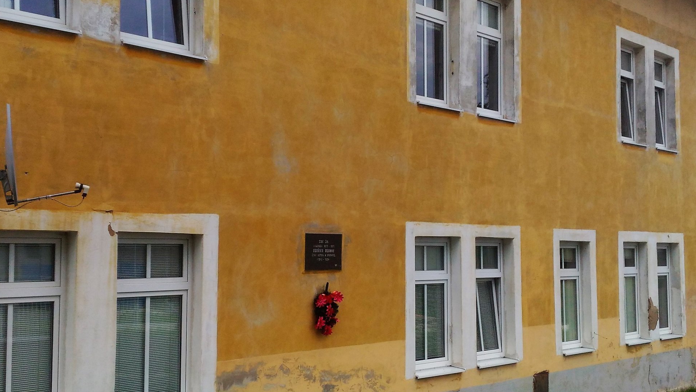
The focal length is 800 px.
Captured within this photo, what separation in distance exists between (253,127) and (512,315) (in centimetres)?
440

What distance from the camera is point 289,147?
7191mm

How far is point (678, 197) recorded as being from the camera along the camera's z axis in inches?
520

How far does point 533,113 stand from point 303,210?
13.4 feet

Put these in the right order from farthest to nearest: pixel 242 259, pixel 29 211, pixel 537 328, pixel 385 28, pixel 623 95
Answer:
pixel 623 95, pixel 537 328, pixel 385 28, pixel 242 259, pixel 29 211

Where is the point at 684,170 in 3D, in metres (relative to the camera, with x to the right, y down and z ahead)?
(5.60, -0.42, 13.39)

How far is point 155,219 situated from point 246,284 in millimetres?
1058

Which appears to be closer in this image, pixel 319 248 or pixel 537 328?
pixel 319 248

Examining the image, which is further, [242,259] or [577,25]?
[577,25]

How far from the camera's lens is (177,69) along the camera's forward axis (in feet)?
20.9

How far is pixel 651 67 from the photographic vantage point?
41.3 feet

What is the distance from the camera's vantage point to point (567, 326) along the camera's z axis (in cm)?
1088

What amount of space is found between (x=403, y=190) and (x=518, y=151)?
7.14 ft

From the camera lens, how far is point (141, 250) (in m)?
6.37

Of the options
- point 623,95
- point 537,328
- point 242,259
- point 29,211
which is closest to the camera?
point 29,211

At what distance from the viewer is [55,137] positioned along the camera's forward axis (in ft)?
18.6

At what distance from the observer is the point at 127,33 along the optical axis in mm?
6334

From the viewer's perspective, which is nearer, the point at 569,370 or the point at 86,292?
the point at 86,292

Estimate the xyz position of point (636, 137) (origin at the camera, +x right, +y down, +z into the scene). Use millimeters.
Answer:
(4452, -908, 12417)

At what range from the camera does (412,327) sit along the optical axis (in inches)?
329

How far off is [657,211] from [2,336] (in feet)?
33.2

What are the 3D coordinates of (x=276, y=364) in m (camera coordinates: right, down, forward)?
(-0.62, 1.46, 7.02)

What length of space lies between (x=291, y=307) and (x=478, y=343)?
3.16m
